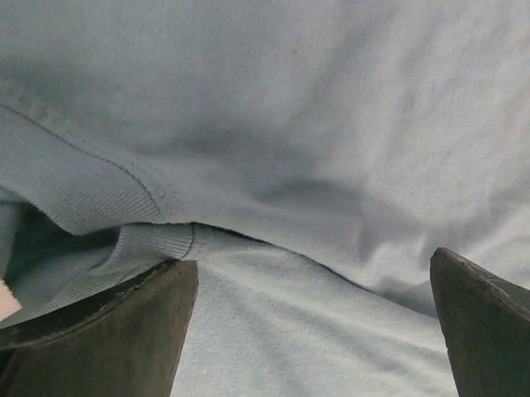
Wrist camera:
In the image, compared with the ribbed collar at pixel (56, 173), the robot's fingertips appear lower.
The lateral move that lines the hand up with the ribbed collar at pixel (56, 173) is 8 centimeters to the left.
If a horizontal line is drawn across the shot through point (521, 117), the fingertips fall below it.
